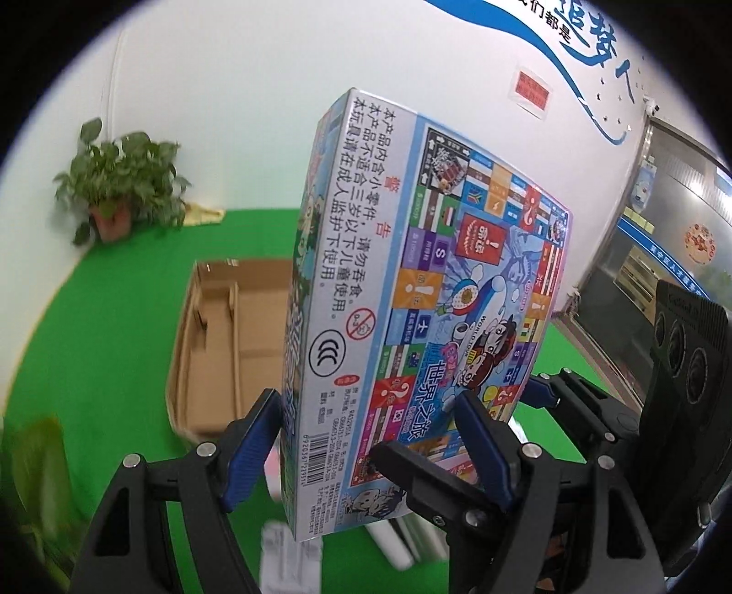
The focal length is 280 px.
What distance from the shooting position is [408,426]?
10.0 cm

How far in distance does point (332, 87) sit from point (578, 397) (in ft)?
3.253

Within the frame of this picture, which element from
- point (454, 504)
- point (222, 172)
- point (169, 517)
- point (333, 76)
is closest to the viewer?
point (454, 504)

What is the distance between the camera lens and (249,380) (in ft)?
1.224

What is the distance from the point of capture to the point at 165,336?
400 mm

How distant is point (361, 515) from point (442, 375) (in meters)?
0.081

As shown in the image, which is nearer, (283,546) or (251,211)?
(283,546)

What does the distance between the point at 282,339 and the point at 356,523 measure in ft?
1.207

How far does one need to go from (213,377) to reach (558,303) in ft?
8.381

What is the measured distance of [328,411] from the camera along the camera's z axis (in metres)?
0.083

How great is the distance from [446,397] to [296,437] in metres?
0.058

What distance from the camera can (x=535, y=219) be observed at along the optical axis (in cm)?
9.7

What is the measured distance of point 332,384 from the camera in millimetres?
81

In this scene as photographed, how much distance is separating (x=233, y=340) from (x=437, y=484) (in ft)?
1.154

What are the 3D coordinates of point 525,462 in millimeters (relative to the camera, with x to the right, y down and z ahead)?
(46, 43, 64)

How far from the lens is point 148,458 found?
0.244m

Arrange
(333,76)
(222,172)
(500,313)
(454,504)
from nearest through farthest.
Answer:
(454,504)
(500,313)
(333,76)
(222,172)

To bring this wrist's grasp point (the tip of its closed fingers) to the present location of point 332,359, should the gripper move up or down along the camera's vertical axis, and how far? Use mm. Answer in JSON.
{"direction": "up", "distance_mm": 22}

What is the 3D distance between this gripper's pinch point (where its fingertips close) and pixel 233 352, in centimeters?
28.5

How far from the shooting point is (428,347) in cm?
9.2

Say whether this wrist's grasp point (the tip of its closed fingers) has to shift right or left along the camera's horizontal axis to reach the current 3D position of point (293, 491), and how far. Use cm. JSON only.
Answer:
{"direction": "left", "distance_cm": 2.9}

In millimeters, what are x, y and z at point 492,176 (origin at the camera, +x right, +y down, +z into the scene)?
(43, -48, 81)

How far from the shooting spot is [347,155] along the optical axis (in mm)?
62

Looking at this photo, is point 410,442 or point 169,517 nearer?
point 410,442

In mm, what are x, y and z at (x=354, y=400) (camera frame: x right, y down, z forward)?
(-4, 27, 86)

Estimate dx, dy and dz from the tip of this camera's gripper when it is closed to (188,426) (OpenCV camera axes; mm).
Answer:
(-193, 85, 110)

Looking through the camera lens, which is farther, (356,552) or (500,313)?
(356,552)
